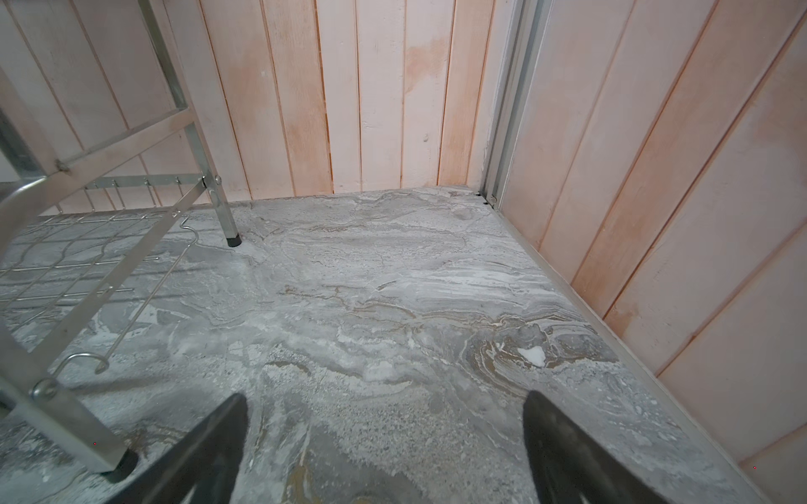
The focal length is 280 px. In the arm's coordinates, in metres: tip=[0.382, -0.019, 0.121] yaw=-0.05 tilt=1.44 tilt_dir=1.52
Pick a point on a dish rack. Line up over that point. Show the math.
Dish rack: pixel (80, 426)
Where the gripper would land: below the image
Gap right in the image ~ -0.158 m
Gap up in the image ~ 0.025 m
Image right, in the arm's axes = (cos(yaw), sin(yaw)) = (cos(-0.05), sin(-0.05)) = (0.999, -0.050)
Image up, in the arm's axes = (-sin(yaw), cos(yaw)) = (0.050, 0.999)
Move = gap right * image right + gap up * image up = -0.158 * (0.999, -0.050) + 0.025 * (0.050, 0.999) = (-0.157, 0.033) m
Target = tip + move = (0.382, -0.019) + (-0.157, 0.033) = (0.225, 0.014) m
Length of the move = sqrt((-0.157)**2 + 0.033**2) = 0.160 m
Lined up before moving (within 0.02 m)? 0.160 >= 0.02, so no
